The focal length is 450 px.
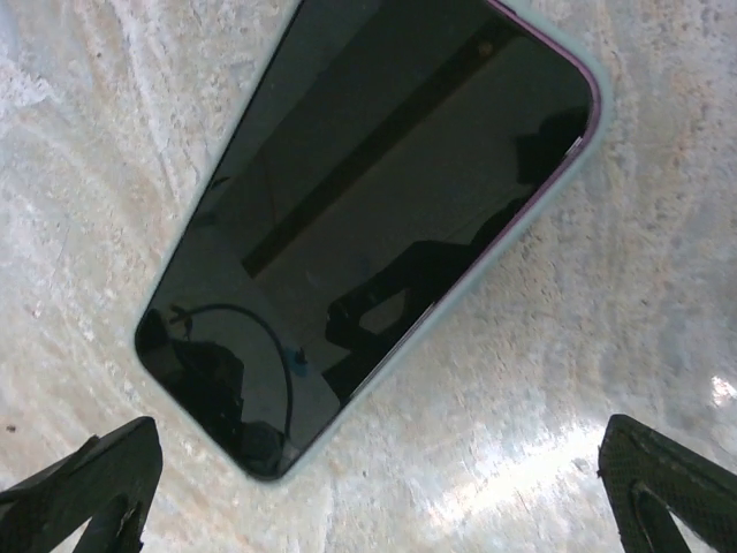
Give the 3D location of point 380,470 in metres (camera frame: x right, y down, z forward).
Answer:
(0.002, 0.059, 0.138)

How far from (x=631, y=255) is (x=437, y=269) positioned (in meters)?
0.044

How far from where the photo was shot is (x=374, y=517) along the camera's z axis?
14.2 cm

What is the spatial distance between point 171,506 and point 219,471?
0.035m

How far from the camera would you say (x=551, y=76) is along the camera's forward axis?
88mm

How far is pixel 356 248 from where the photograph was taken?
0.113 meters

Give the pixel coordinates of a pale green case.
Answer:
[601,101]

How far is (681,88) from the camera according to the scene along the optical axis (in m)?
0.091

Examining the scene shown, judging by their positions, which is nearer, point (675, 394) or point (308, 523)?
point (675, 394)

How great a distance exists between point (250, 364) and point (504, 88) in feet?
0.329

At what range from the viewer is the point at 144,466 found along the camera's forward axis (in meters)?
0.089

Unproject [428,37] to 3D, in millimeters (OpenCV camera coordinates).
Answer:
(12, -51, 95)

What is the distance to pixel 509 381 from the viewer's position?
117 millimetres

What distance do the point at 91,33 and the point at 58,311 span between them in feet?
0.343

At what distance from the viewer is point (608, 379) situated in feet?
0.354

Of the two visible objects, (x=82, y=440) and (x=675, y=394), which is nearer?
(x=675, y=394)

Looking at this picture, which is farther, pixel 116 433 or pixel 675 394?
pixel 675 394

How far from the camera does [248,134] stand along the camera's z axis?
0.384 feet
